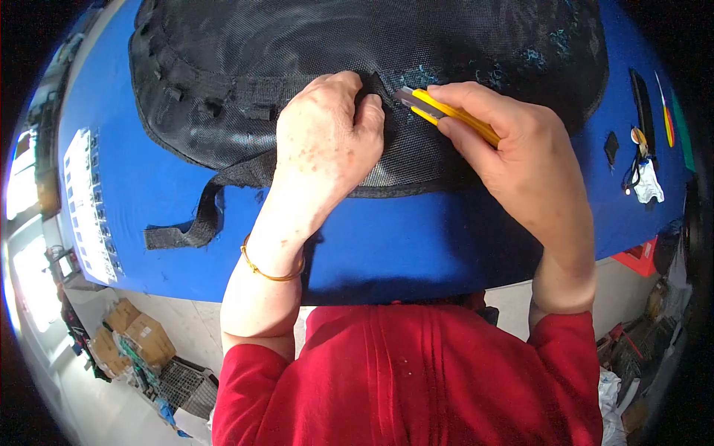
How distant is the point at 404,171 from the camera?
0.696 feet

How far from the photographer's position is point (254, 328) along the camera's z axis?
0.23 m

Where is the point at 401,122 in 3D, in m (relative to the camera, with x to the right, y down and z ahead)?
(0.045, -0.106, 0.197)

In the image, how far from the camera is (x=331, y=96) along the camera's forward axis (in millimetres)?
133

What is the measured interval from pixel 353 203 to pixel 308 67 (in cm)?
15.5

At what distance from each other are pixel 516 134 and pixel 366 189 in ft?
0.50

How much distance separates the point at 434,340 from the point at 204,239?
29.6 centimetres

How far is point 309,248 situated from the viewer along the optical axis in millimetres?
260

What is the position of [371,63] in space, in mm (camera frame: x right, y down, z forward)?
(17, -163, 174)

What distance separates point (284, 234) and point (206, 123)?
0.19 meters

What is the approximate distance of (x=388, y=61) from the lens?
0.17m

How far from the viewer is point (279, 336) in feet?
0.82

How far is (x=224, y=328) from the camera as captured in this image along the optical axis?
245 mm

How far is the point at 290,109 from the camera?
148 millimetres

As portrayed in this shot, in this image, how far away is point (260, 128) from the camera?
21.1 cm

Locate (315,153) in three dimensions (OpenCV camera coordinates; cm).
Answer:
(-2.5, -5.1, 13.9)
